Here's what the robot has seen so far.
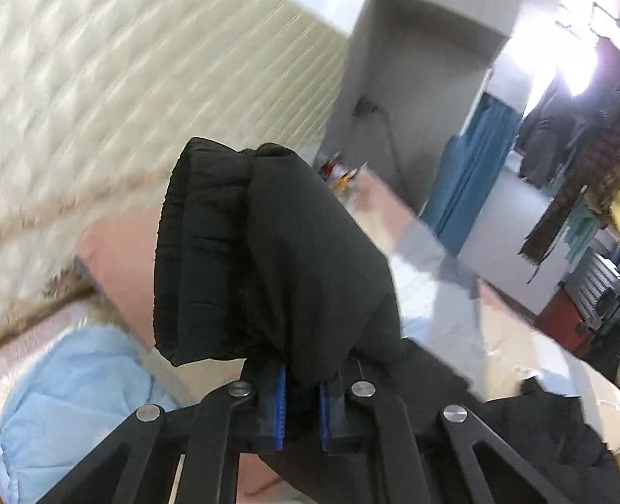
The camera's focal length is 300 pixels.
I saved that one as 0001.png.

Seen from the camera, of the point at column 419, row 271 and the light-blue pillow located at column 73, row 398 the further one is the point at column 419, row 271.
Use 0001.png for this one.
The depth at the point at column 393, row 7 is 82.8 centimeters.
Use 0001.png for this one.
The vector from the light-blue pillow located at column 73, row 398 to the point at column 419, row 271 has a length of 72.0 centimeters.
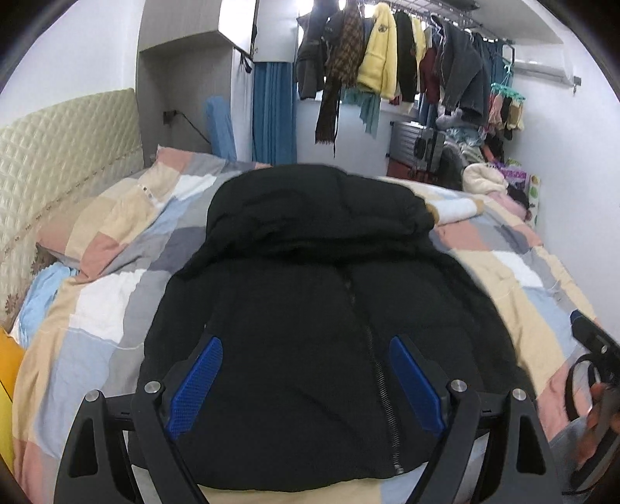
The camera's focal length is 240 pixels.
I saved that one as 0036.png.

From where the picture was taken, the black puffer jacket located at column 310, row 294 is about 35.1 centimeters away.
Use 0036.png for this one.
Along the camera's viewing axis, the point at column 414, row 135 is 168.1 centimeters out.
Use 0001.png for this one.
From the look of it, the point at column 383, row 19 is 85.7 centimeters from the camera.
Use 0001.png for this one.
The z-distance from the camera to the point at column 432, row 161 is 115.6 centimeters.
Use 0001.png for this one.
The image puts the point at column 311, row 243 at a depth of 9.6 centimeters.
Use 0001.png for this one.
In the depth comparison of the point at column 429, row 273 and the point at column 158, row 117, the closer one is the point at column 158, row 117.
